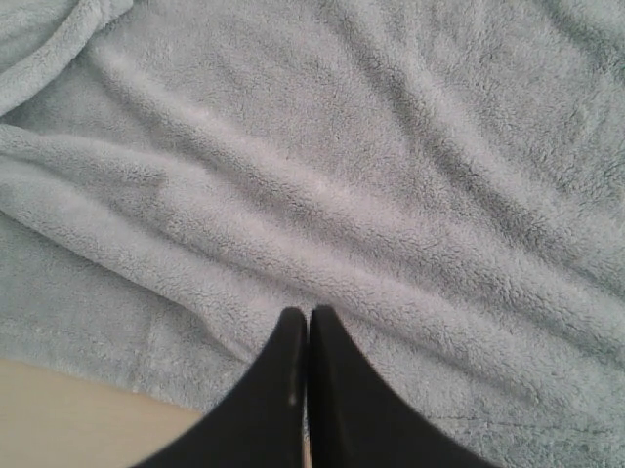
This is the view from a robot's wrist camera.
Prompt: Camera distance of the spot at (435, 312)?
A: 520 mm
B: 760 mm
C: 244 mm
D: 356 mm
Response: C

Prompt: From this vantage point, how far off is the spot at (337, 253)?
A: 540 mm
B: 269 mm
C: 1086 mm
D: 2183 mm
Response: B

Prompt: So how far away from us is the spot at (198, 240) in this picture?
A: 303 mm
B: 172 mm
Response: A

